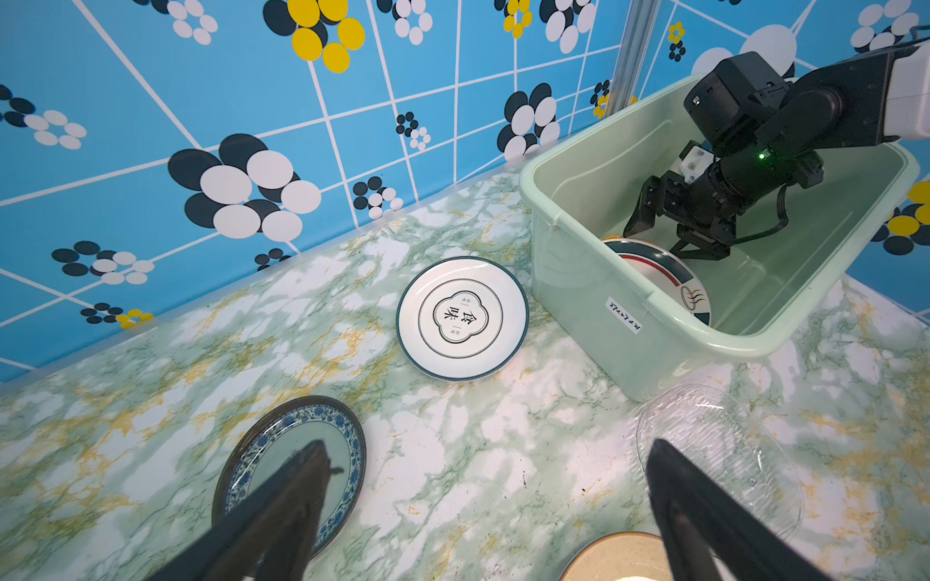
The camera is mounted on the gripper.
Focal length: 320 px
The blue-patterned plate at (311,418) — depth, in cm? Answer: 38.1
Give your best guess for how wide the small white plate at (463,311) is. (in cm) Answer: 17.8
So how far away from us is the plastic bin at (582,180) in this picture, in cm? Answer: 40.7
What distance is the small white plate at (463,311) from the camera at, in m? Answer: 0.462
